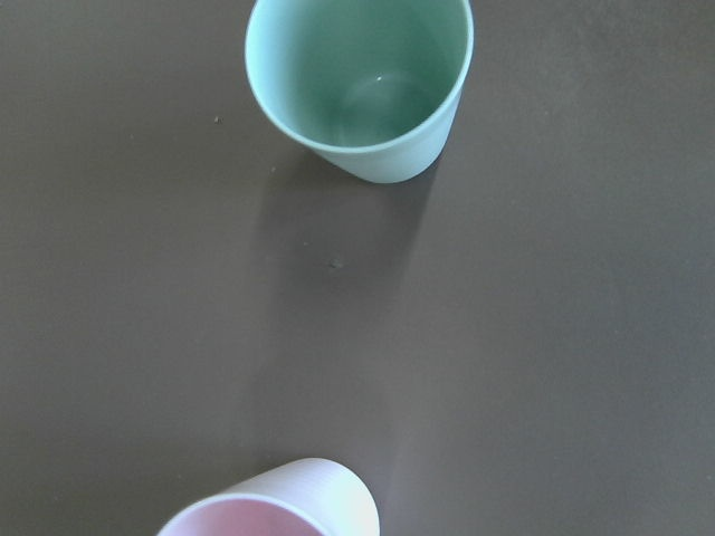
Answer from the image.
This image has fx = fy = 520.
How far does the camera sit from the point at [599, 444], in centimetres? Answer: 21.8 centimetres
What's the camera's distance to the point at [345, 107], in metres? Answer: 0.253 metres
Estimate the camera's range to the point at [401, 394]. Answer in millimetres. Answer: 236 millimetres
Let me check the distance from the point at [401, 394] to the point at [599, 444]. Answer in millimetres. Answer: 86 millimetres
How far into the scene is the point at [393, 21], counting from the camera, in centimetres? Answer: 21.7 centimetres
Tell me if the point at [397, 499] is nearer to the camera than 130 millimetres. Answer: no
